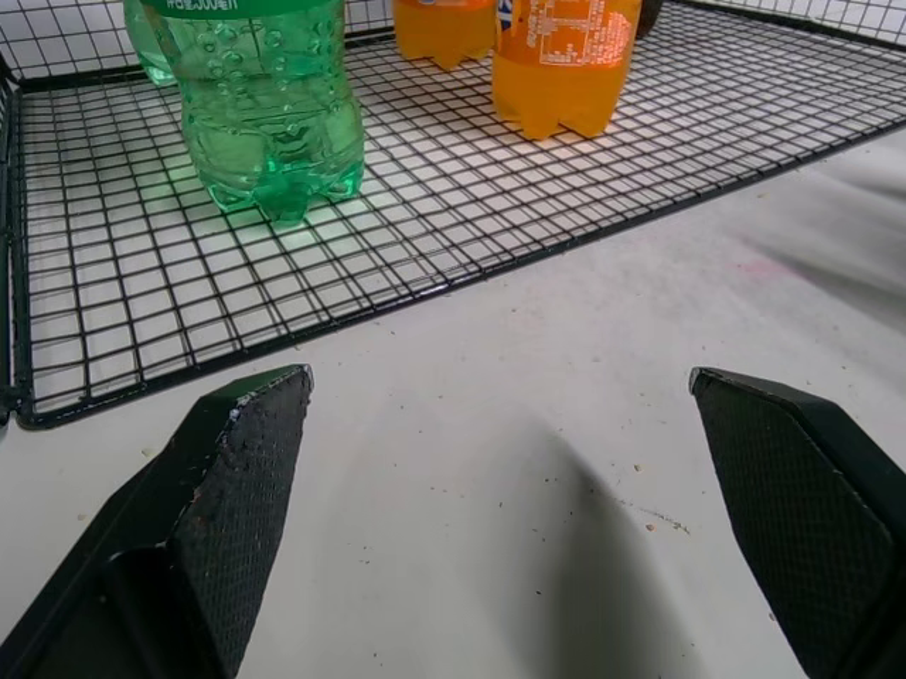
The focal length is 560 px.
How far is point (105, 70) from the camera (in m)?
0.297
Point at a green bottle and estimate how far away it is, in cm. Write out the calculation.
Pixel: (272, 120)
Edge pixels: (183, 117), (350, 90)
Span in the image = √((350 - 183)² + (117 - 90)²) = 169 px
Actual span ≈ 5.4 cm
Distance = focal length · actual span / span in the image = 560 · 5.4 / 169 = 17.9 cm
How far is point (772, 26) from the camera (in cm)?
40.4
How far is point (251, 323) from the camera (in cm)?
15.8
